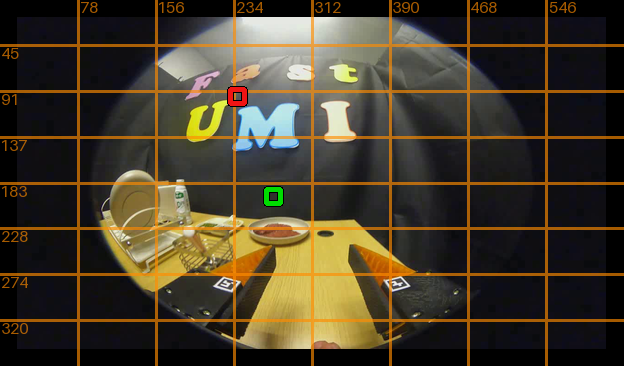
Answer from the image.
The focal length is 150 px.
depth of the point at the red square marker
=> around 0.654 meters
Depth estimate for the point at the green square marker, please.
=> around 0.689 meters
